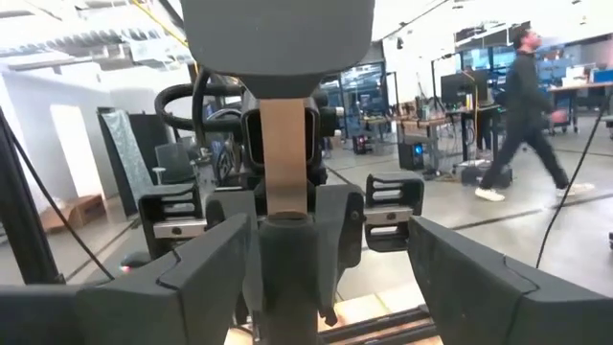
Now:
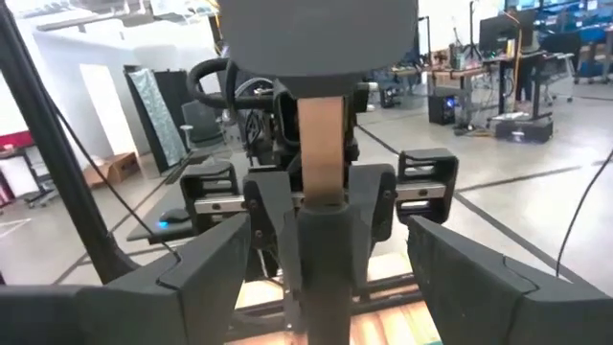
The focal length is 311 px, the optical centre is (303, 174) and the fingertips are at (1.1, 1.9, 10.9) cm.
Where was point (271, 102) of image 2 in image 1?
[239, 125]
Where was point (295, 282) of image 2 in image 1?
[256, 302]
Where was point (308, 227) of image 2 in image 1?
[271, 242]
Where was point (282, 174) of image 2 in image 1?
[247, 193]
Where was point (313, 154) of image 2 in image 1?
[274, 157]
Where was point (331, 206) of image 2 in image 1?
[295, 220]
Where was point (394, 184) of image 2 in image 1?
[361, 206]
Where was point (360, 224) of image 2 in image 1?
[326, 244]
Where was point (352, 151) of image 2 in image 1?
[321, 175]
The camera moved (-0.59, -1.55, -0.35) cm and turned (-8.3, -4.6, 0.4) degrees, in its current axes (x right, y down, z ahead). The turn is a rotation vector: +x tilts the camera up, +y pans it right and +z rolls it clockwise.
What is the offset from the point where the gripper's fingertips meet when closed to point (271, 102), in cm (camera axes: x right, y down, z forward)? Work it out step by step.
Same point in image 1: (239, 125)
Lens distortion: small
Corrected for the turn = (239, 125) rotated by (8.3, 4.6, -0.4) degrees = (262, 79)
Parallax in y = 79 - 102 = -23 px
Pixels from centre = 79 - 174 = -95 px
Depth = (focal length * move down - pixels from centre * move ahead) / parallax = (311 * (-1.55) - (-95) * (-0.35)) / (-23) = (-482.05 - 33.25) / (-23) = -515.3 / (-23) = 22.4 cm
Right of the camera = (x - centre x) * depth / focal length = (271 - 303) * 22.4 / 311 = -2.3 cm
Down from the camera = (y - centre y) * depth / focal length = (102 - 174) * 22.4 / 311 = -5.2 cm
From the fingertips = (right, down, depth) - fingertips = (-2.3, -5.2, 22.4) - (1.1, 1.9, 10.9) = (-3.4, -7.1, 11.5) cm
Between the fingers? no
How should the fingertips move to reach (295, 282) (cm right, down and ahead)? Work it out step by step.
Same point in image 1: (256, 302)
Lens distortion: small
Corrected for the turn = (256, 302) rotated by (8.3, 4.6, -0.4) degrees = (284, 251)
Parallax in y = 251 - 282 = -31 px
Pixels from centre = 251 - 174 = 77 px
Depth = (focal length * move down - pixels from centre * move ahead) / parallax = (311 * (-1.55) - 77 * (-0.35)) / (-31) = (-482.05 - (-26.95)) / (-31) = -455.1 / (-31) = 14.7 cm
Right of the camera = (x - centre x) * depth / focal length = (295 - 303) * 14.7 / 311 = -0.4 cm
Down from the camera = (y - centre y) * depth / focal length = (282 - 174) * 14.7 / 311 = 5.1 cm
From the fingertips = (right, down, depth) - fingertips = (-0.4, 5.1, 14.7) - (1.1, 1.9, 10.9) = (-1.5, 3.2, 3.8) cm
Between the fingers? no
